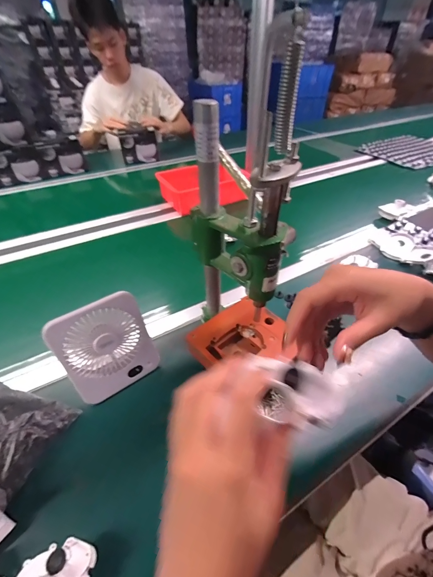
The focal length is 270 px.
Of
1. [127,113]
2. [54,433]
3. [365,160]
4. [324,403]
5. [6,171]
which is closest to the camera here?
[324,403]

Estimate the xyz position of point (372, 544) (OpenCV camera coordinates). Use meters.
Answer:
(0.239, 0.390, 0.385)

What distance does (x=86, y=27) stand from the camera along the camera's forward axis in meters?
1.124

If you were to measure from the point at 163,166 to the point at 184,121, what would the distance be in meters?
0.445

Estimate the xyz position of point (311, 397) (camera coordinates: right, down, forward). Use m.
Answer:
(0.075, 0.085, 0.201)

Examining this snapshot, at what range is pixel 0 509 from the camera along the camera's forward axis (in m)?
0.326

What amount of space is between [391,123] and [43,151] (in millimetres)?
2247

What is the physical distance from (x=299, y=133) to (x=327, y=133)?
171 millimetres

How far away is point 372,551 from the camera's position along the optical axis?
38.0cm

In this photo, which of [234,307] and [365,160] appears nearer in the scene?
[234,307]

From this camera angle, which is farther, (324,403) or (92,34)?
(92,34)

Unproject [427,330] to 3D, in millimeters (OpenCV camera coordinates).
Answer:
(231, 46, 279)

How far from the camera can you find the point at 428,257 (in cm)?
63.3

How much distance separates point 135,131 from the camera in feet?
4.045

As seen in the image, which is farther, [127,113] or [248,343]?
[127,113]

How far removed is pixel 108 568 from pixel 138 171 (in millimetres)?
1329

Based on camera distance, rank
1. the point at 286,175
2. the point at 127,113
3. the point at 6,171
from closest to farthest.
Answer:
the point at 286,175, the point at 6,171, the point at 127,113

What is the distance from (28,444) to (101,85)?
1.560 meters

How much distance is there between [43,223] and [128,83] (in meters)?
0.807

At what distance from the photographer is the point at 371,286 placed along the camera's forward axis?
0.721 feet

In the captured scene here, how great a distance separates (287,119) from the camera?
0.242 metres

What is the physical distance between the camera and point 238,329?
47.0cm

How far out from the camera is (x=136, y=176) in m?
1.311
